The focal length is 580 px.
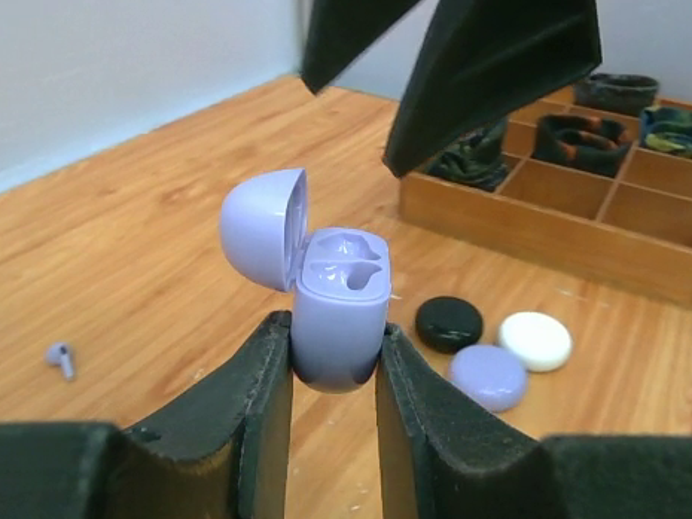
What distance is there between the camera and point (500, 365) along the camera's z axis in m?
0.37

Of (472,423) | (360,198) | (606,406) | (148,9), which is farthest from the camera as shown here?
(148,9)

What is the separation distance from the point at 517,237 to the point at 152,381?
12.38 inches

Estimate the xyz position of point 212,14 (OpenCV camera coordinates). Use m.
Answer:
(-0.183, -0.335, 0.787)

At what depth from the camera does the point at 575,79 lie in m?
0.20

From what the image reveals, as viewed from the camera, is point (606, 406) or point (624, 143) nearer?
point (606, 406)

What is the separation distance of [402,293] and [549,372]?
0.13m

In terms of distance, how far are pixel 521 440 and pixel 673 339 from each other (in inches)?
16.10

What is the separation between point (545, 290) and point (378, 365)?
1.243 ft

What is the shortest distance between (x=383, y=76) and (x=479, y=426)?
35.48 inches

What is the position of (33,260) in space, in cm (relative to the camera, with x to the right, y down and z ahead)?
(-27.1, 0.1, 49.7)

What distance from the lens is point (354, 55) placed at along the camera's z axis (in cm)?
25.3

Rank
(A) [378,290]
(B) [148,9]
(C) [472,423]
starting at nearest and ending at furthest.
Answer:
(C) [472,423]
(A) [378,290]
(B) [148,9]

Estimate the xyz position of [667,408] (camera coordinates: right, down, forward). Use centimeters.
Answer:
(20.5, 9.5, 37.1)

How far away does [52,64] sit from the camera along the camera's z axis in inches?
24.59

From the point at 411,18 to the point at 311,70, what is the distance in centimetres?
67.3

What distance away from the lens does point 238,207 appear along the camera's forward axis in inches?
4.89

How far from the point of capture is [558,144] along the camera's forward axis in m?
0.54

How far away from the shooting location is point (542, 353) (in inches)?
15.21

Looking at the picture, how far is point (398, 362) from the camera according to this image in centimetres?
11.0

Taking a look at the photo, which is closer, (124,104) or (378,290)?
(378,290)

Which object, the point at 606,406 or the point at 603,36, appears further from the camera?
the point at 603,36

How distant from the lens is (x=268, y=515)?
9.3cm
